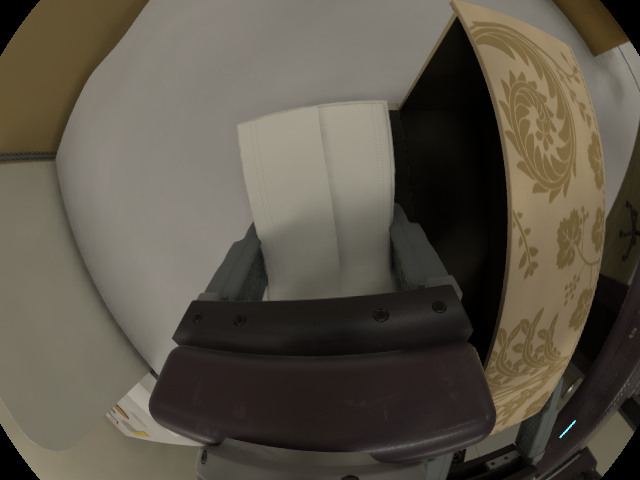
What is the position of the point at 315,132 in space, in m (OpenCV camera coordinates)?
(-0.002, -0.059, 0.112)

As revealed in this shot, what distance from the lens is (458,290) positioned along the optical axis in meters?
0.069

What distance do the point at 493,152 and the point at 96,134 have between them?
530mm

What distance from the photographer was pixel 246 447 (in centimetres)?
3.0

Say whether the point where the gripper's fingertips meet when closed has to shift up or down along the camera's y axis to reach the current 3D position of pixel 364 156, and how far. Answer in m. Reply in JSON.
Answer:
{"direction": "up", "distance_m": 0.036}

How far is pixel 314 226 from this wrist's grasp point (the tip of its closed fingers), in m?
0.032

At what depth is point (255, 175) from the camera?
0.398 ft

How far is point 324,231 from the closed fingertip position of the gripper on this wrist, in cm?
3.1

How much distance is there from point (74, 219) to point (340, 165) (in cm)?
51.9

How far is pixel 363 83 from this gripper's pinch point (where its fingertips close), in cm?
13.2

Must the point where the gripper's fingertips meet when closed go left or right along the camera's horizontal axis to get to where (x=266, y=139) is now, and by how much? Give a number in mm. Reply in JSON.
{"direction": "left", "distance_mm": 36}

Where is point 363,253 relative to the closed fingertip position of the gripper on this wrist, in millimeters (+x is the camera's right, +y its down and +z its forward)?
(20, 16, -29)

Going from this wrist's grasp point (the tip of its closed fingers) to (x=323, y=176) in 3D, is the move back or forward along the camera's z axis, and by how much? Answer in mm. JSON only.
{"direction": "back", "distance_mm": 37}

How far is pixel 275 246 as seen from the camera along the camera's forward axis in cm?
12.8

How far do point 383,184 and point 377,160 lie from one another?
1.4 centimetres

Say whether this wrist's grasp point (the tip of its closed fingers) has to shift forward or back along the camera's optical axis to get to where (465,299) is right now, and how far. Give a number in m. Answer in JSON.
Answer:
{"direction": "forward", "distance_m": 0.028}

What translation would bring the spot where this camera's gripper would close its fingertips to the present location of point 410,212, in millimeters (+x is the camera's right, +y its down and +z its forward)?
(70, -14, 20)

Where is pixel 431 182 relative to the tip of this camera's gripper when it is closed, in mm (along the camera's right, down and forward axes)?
(88, -39, 13)

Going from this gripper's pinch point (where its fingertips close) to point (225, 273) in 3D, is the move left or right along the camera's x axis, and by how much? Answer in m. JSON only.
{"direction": "left", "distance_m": 0.051}

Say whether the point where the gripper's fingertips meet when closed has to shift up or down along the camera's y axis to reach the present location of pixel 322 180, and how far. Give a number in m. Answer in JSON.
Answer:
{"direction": "up", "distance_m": 0.023}
